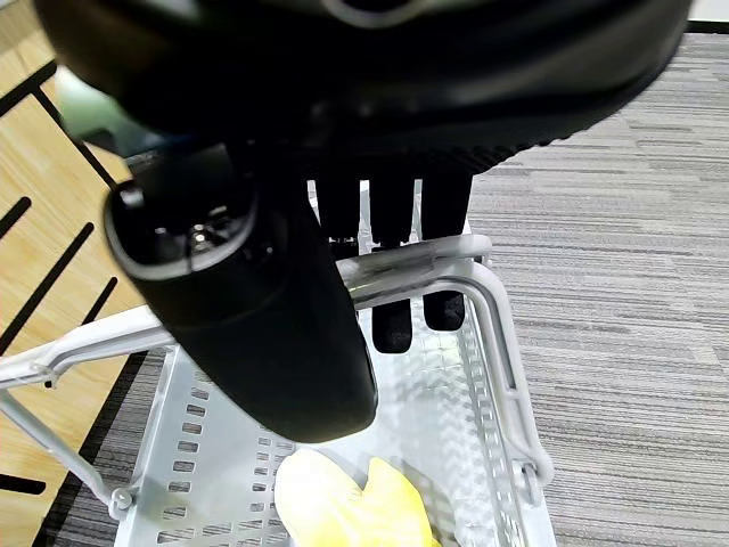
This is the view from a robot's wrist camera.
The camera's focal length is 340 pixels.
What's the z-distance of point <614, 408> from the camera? 59.4 cm
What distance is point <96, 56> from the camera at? 4.3 cm
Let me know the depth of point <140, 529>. 22.0 cm
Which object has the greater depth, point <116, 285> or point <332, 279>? point <116, 285>
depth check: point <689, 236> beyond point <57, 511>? yes
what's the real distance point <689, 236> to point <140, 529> 112.7 cm
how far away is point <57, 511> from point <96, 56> 79.9 cm
